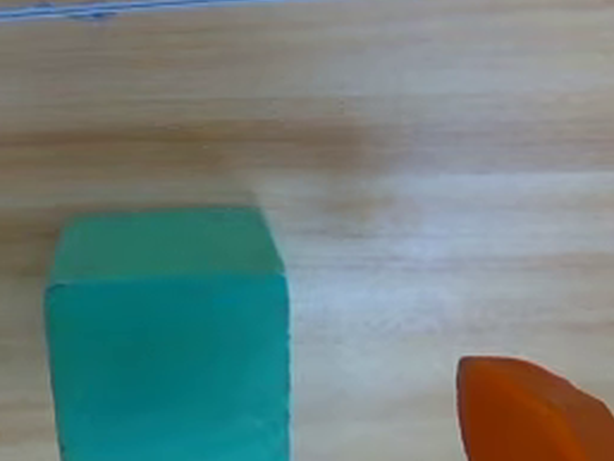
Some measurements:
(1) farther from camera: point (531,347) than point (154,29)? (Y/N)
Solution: Y
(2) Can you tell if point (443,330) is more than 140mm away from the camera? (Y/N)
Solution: Y
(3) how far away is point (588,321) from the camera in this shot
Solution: The z-distance from the camera to point (588,321) is 209mm.
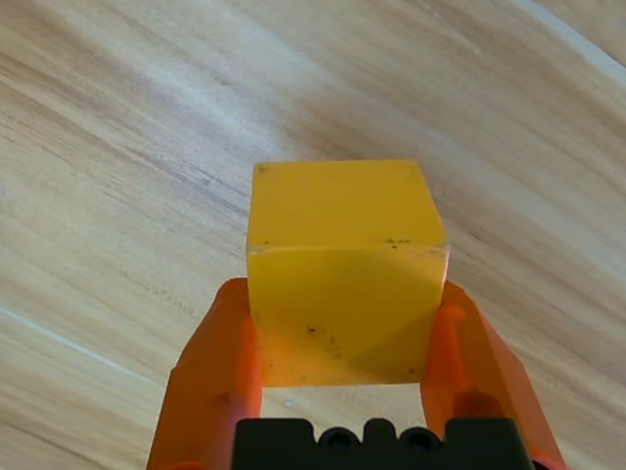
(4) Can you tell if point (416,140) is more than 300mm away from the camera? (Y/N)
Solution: N
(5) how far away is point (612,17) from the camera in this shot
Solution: The z-distance from the camera to point (612,17) is 199mm.
